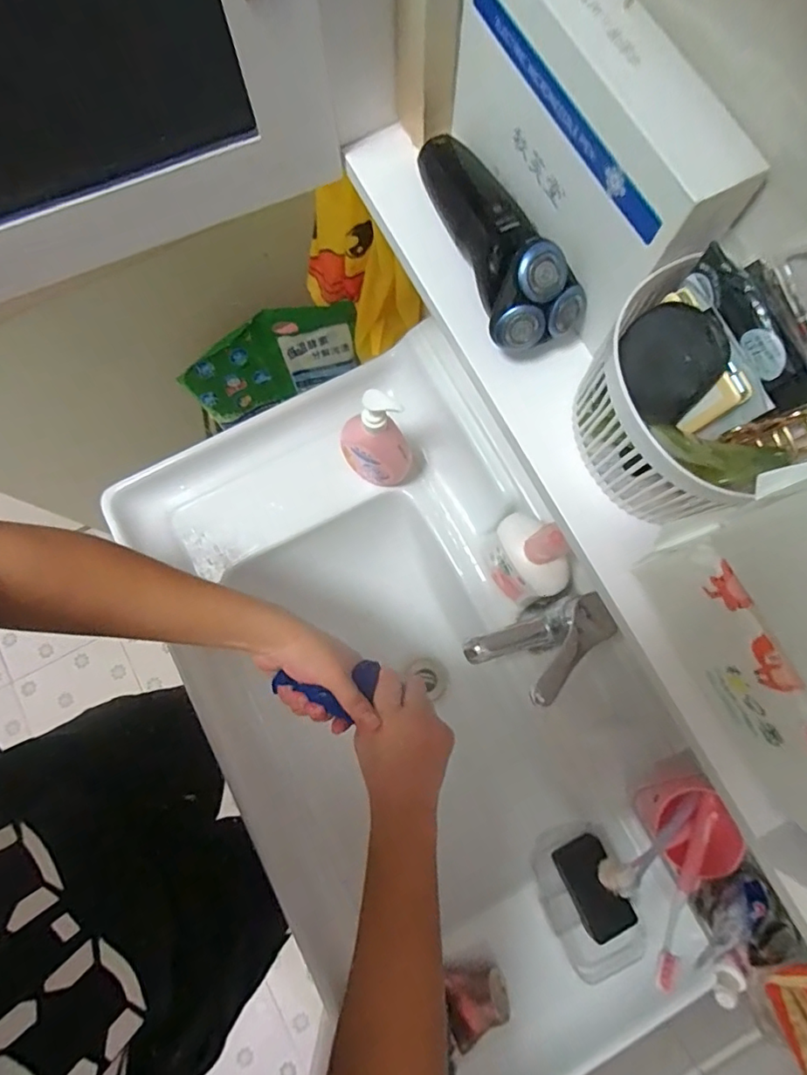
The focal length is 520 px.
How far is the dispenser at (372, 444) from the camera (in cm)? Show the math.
Edge pixels: (378, 390), (378, 487)
Real span: about 11.2 cm
Apparent span = 487 - 390 = 97 px
Distance = focal length * real span / apparent span = 520 * 11.2 / 97 = 60.0 cm
